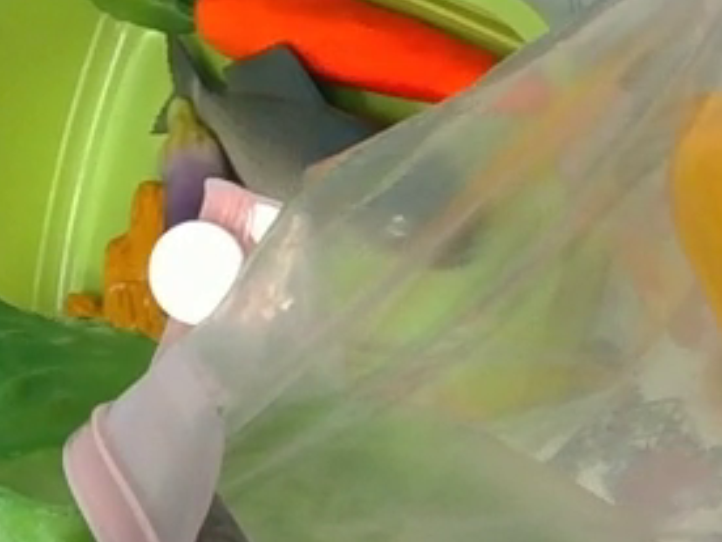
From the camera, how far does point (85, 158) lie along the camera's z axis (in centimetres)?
61.6

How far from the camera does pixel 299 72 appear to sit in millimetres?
482

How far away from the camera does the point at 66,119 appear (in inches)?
23.86

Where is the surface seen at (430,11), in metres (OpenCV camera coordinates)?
(0.024, -0.099, 0.455)

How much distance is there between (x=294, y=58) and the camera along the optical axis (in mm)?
483

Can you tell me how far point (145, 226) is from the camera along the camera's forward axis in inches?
22.28

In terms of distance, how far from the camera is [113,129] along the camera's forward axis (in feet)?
1.998

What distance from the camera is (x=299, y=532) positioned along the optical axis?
0.165 metres

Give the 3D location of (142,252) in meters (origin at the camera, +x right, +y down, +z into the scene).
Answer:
(-0.111, -0.009, 0.564)

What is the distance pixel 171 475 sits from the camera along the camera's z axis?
123mm

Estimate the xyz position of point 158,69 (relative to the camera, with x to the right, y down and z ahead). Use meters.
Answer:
(-0.107, -0.104, 0.590)

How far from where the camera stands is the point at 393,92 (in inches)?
18.72
